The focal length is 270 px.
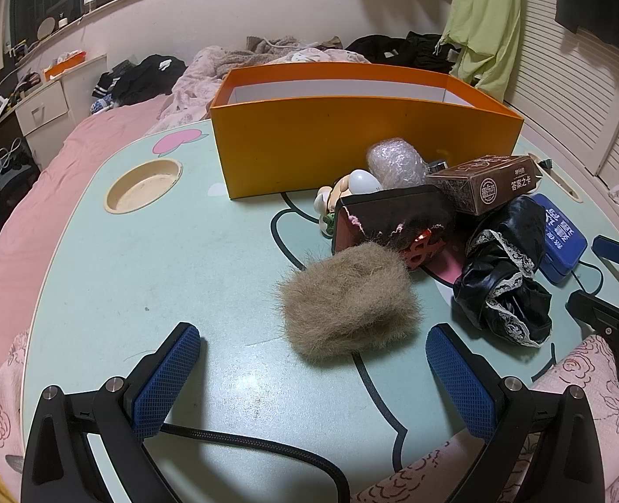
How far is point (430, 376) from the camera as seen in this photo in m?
0.099

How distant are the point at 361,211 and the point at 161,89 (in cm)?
122.1

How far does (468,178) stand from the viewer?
10.0cm

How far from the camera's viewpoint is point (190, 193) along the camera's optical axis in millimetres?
184

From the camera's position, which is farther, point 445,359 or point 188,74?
point 188,74

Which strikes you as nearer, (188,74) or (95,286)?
(95,286)

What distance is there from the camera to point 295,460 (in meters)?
0.078

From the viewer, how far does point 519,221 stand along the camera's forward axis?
0.315 ft

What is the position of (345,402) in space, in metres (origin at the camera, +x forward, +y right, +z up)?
(0.095, 0.014, -0.060)

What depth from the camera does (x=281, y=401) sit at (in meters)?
0.095

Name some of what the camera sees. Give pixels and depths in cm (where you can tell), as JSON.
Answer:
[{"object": "black lace-trimmed cloth", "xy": [506, 280]}, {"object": "brown card box", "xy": [483, 185], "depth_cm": 10.0}, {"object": "pale green lap table", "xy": [160, 262], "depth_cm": 14.2}, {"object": "orange box", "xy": [357, 148], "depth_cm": 15.3}, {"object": "dark red-edged case", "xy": [394, 219], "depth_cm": 10.9}, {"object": "tan fur puff", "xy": [350, 302], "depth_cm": 8.7}]

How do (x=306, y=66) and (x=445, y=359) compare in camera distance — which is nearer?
(x=445, y=359)

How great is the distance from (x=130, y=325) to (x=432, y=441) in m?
0.151

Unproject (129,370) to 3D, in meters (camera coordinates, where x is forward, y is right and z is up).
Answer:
(0.098, -0.086, -0.057)

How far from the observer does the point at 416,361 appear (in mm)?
104

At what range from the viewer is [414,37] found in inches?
36.81

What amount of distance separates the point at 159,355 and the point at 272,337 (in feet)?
0.165

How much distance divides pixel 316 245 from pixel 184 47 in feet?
4.492
